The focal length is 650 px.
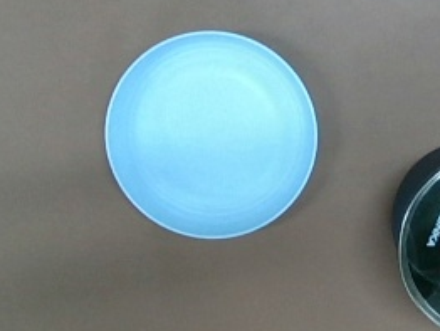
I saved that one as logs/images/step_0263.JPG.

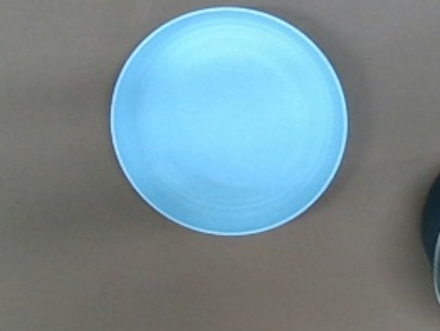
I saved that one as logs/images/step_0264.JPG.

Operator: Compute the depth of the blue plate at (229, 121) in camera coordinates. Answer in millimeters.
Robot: 568 mm
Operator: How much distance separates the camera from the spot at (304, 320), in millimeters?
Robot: 608 mm
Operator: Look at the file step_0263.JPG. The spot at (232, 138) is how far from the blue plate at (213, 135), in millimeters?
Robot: 18 mm
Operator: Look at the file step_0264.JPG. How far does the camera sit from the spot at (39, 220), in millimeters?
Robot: 614 mm
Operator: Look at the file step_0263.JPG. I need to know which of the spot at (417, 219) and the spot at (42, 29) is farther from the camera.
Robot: the spot at (42, 29)
